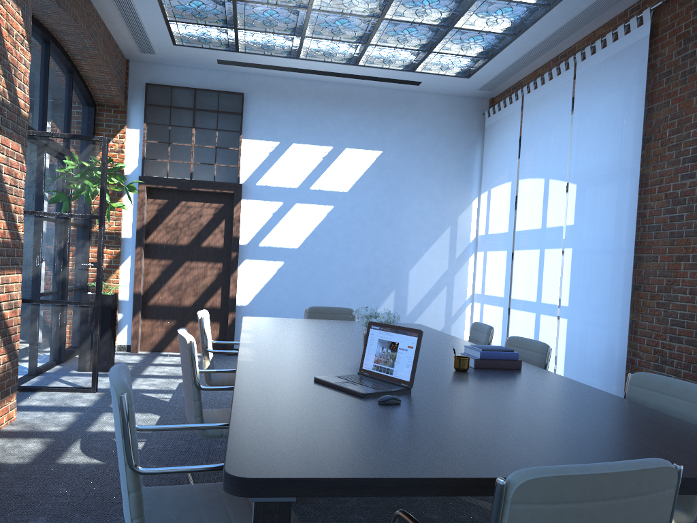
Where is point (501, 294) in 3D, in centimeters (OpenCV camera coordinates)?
(206, 12, 811)

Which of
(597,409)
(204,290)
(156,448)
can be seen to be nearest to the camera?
(597,409)

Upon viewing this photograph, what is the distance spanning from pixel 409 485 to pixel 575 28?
6.17 meters

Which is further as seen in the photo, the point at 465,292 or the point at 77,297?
the point at 465,292

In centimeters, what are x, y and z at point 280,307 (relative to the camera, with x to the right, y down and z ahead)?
(-98, 32, 873)

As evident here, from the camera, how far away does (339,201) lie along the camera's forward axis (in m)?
8.81

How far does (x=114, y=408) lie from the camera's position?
2.06 m

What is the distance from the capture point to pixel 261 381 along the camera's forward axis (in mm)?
2746

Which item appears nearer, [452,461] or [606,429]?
[452,461]

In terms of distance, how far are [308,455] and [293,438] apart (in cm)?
17

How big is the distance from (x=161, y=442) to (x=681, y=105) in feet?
16.1

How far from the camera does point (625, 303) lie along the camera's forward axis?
545 cm

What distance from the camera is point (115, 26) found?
7034 millimetres

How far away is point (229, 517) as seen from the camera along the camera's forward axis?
88.0 inches

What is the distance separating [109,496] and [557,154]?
5.72 metres

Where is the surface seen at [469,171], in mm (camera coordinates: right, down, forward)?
(1834, -1715, 9105)

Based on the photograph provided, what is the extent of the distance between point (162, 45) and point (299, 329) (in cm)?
470

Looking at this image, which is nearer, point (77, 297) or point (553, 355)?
point (77, 297)

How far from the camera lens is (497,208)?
27.5ft

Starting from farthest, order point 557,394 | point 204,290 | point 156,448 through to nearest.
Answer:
point 204,290, point 156,448, point 557,394

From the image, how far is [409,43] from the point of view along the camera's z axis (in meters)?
7.11

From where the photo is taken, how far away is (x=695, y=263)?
473 centimetres

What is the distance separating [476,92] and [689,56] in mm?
4131
